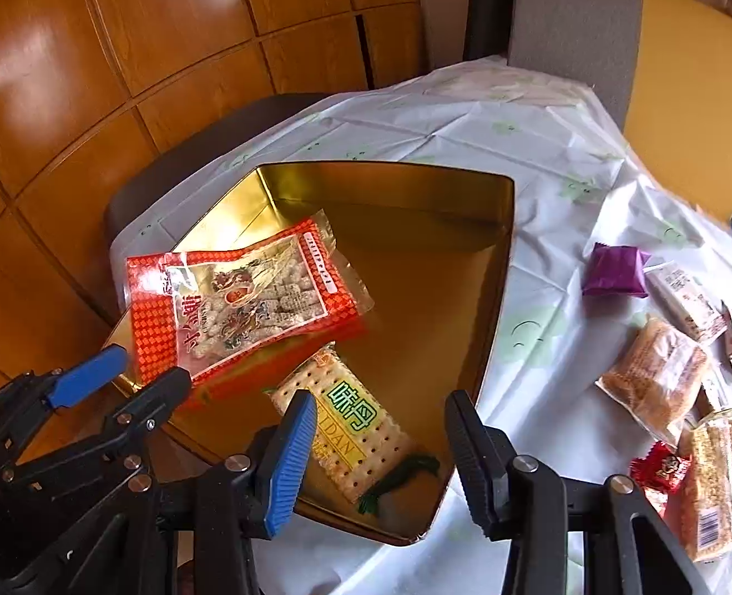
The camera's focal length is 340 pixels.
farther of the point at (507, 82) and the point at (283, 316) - The point at (507, 82)
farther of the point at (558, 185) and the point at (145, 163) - The point at (145, 163)
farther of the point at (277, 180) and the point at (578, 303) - The point at (277, 180)
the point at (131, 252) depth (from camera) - 406 mm
